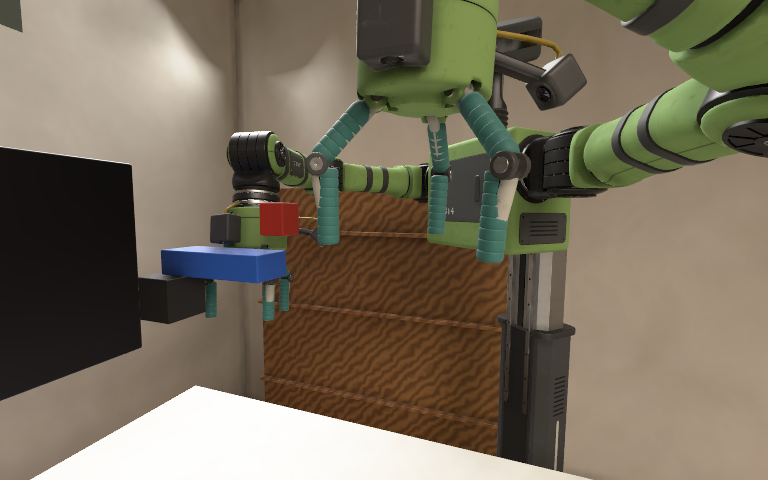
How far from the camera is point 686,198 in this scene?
4.055 feet

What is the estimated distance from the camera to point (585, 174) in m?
0.44

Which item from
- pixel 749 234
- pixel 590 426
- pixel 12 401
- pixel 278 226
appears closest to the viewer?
pixel 278 226

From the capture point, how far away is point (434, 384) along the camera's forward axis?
129.5cm

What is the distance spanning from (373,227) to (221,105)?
1.17 m

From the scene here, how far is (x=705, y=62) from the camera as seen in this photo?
202mm

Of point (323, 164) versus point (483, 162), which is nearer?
point (323, 164)

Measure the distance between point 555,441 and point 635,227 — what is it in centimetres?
94.8

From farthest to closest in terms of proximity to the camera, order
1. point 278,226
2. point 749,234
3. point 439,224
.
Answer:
1. point 749,234
2. point 278,226
3. point 439,224

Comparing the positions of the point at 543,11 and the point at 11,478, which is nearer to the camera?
the point at 11,478

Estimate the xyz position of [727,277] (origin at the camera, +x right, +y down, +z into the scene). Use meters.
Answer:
(1.273, 0.139, 1.214)

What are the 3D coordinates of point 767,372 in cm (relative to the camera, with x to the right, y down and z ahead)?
(140.1, 48.4, 119.8)

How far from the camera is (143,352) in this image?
1.42 metres

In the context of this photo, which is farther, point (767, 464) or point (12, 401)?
point (767, 464)

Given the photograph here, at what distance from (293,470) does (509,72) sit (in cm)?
60.3

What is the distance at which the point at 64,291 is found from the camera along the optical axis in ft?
0.67

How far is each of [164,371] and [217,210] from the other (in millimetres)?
818

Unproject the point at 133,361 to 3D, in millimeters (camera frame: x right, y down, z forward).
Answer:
(-1058, 513, 1385)

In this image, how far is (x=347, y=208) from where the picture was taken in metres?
1.36

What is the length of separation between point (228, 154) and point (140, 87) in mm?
1335

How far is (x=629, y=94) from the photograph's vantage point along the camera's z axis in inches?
49.96

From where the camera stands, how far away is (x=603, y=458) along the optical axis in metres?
1.40

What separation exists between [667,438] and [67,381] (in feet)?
7.52
